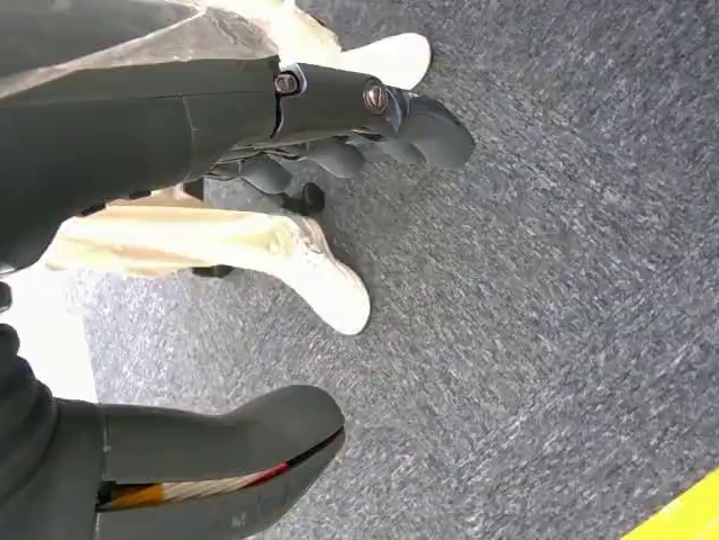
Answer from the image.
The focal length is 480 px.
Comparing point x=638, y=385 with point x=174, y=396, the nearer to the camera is point x=638, y=385.
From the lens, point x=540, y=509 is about 22.1 in away.
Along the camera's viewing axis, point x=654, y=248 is 20.6 in out.
